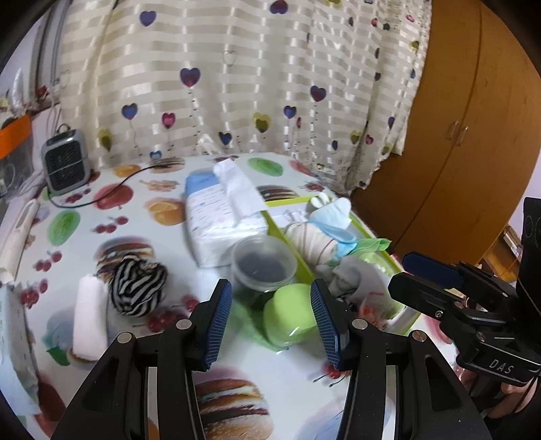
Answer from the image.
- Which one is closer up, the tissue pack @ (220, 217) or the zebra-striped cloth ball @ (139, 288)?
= zebra-striped cloth ball
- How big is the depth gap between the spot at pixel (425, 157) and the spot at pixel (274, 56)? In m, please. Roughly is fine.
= 0.25
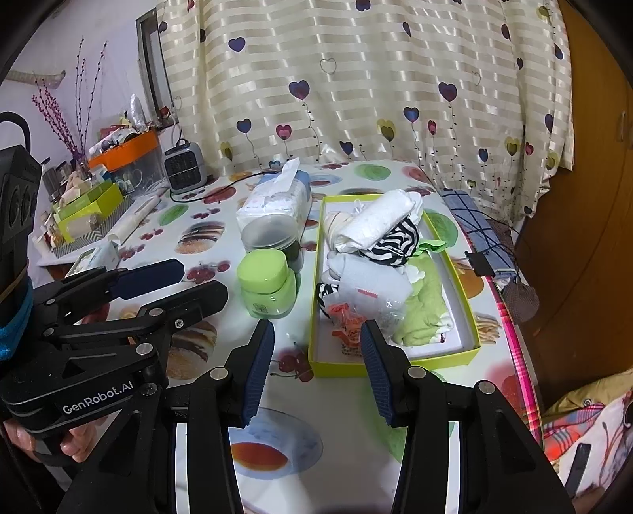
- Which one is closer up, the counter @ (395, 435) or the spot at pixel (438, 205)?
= counter @ (395, 435)
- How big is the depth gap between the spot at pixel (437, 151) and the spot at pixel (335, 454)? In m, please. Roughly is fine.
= 0.51
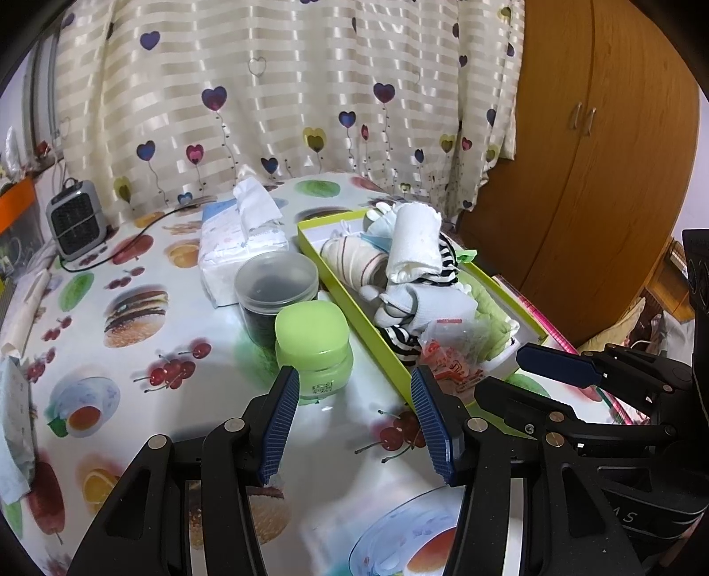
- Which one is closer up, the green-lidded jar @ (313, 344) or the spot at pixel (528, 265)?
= green-lidded jar @ (313, 344)
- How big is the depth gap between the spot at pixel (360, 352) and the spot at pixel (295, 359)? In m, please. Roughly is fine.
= 0.07
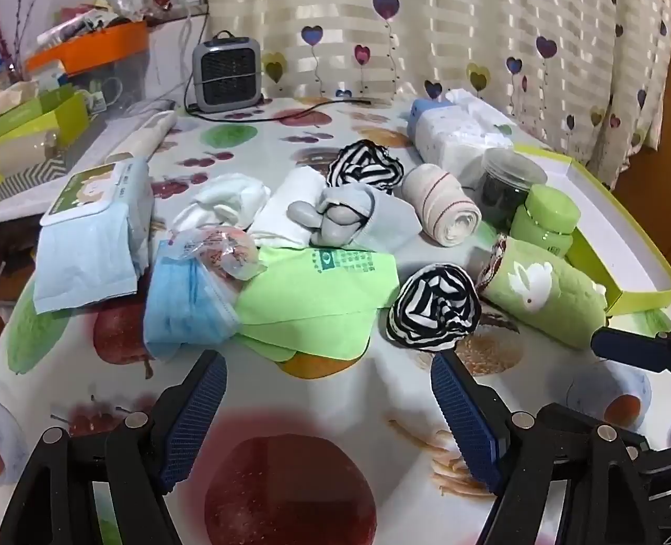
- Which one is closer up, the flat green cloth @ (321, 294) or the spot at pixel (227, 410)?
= spot at pixel (227, 410)
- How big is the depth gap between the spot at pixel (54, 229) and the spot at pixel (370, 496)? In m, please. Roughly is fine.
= 0.03
